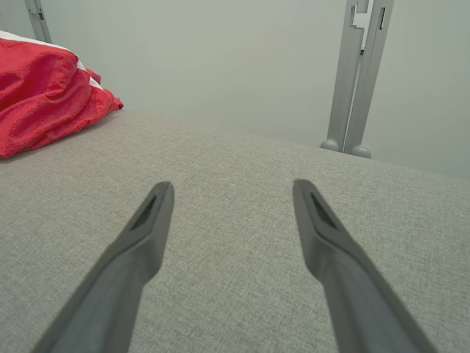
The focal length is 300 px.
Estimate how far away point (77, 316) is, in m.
0.061
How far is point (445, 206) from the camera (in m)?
0.258
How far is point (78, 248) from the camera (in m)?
0.227
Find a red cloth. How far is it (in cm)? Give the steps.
Position in the image: (25, 95)
Edge pixels: (0, 31), (49, 143)
Size in the image = √((49 − 0)² + (143 − 31)²) = 122 px
Actual size ≈ 16.2 cm
Depth = focal length × actual size ÷ size in the image = 300 × 16.2 ÷ 122 = 39.8 cm
